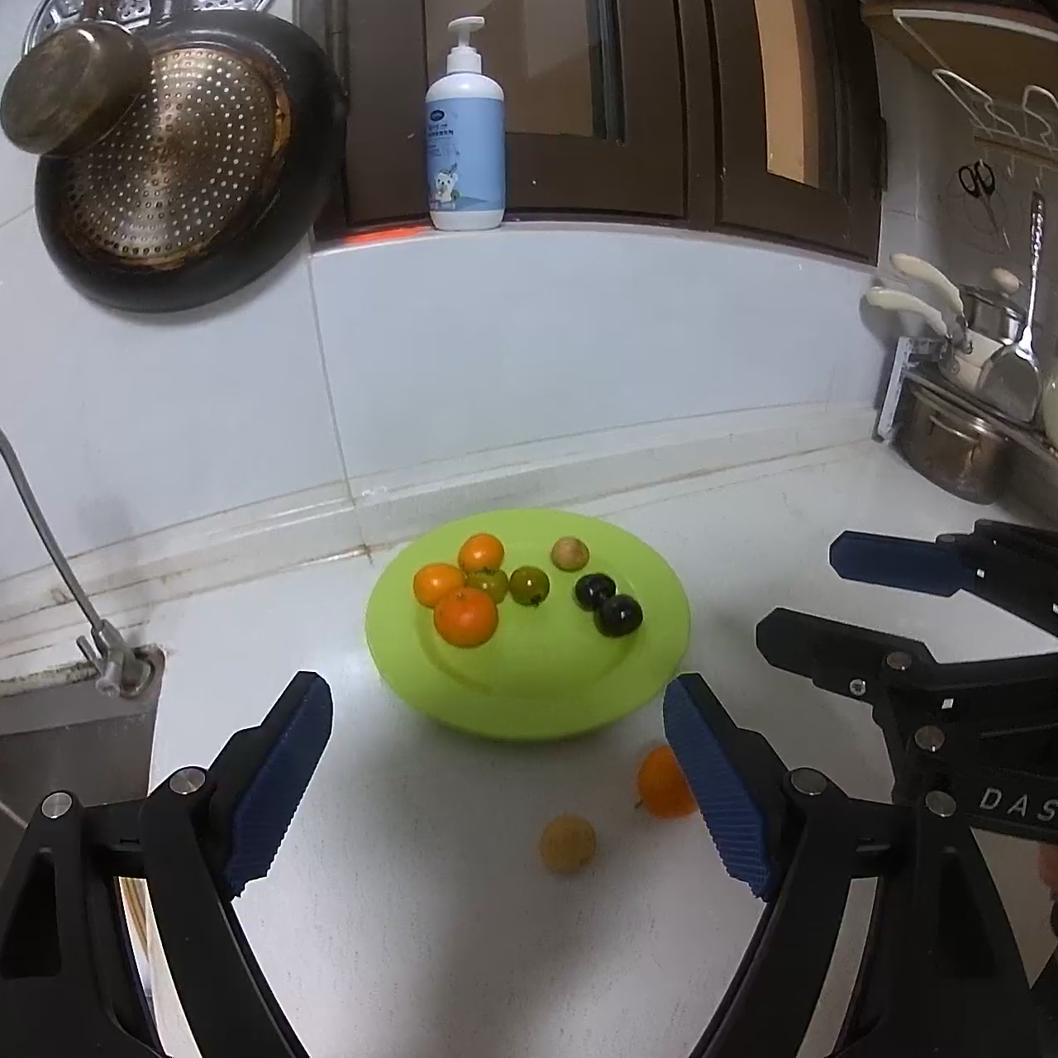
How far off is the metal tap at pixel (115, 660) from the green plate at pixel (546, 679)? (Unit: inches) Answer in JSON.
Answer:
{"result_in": 12.5}
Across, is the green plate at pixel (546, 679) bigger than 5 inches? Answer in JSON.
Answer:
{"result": true}
